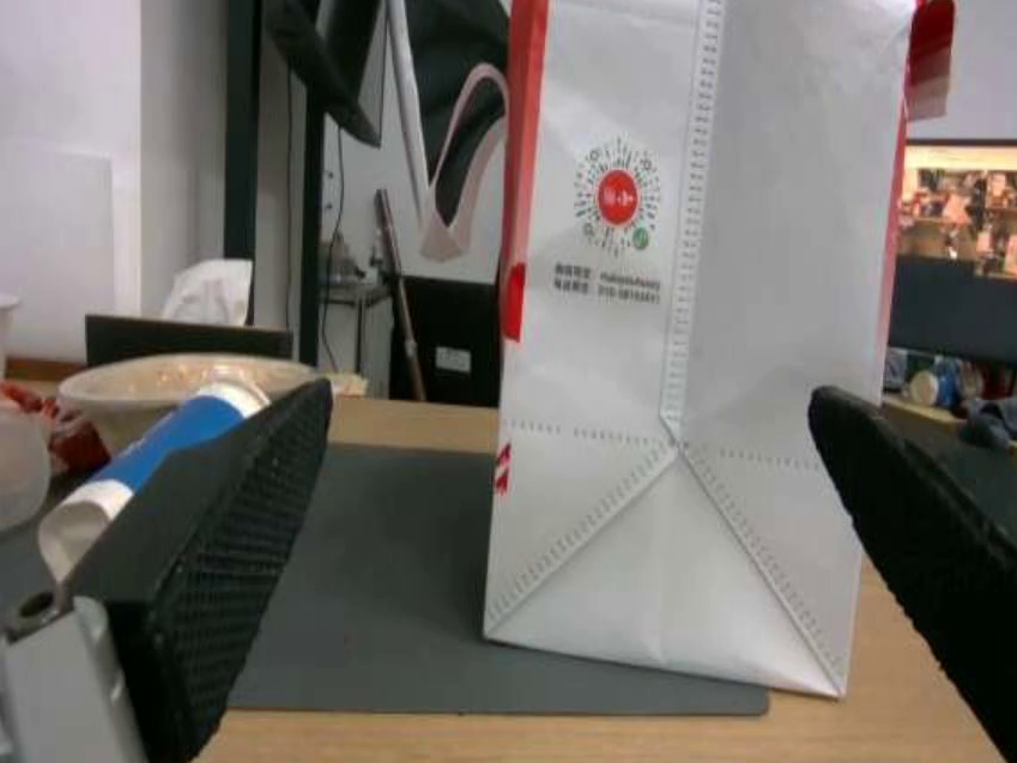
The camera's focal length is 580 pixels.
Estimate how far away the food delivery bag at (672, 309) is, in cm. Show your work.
True span ≈ 18.4 cm
Edge pixels: (501, 295), (889, 328)
Apparent span = sqrt((889 - 501)^2 + (328 - 295)^2) = 389 px
Depth = focal length * true span / apparent span = 580 * 18.4 / 389 = 27.4 cm
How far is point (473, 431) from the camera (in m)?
0.727
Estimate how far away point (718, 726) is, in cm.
26.5
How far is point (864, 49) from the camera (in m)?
0.260
